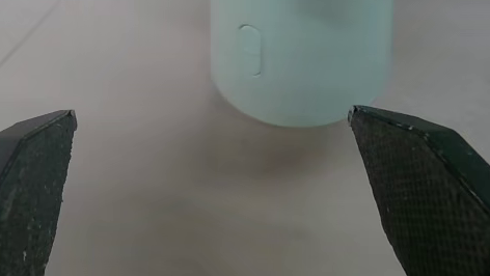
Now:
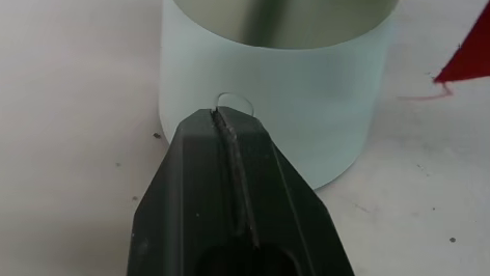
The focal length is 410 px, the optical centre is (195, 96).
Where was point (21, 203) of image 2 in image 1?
[162, 136]
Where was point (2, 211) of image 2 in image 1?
[150, 139]
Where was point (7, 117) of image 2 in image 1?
[152, 81]
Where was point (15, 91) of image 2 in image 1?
[157, 64]
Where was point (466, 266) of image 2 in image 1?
hidden
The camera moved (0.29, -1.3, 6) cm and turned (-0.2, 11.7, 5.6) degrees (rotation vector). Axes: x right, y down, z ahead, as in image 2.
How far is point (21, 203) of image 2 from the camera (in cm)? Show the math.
Match in image 1: (162, 136)
Lens distortion: small
Corrected for the turn = (162, 136) rotated by (0.2, -11.7, -5.6) degrees = (79, 143)
Shift in y = 143 - 203 = -60 px
Pixels from centre = 143 - 96 = 47 px
Depth = (focal length * move down - pixels from centre * move ahead) / shift = (410 * (-1.3) - 47 * 6) / (-60) = (-533 - 282) / (-60) = -815 / (-60) = 13.6 cm
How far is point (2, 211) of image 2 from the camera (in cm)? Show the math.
Match in image 1: (150, 139)
Lens distortion: small
Corrected for the turn = (150, 139) rotated by (0.2, -11.7, -5.6) degrees = (67, 148)
Shift in x = 67 - 2 = 65 px
Pixels from centre = 67 - 195 = -128 px
Depth = (focal length * move right - pixels from centre * move ahead) / shift = (410 * 0.29 - (-128) * 6) / 65 = (118.9 - (-768)) / 65 = 886.9 / 65 = 13.6 cm
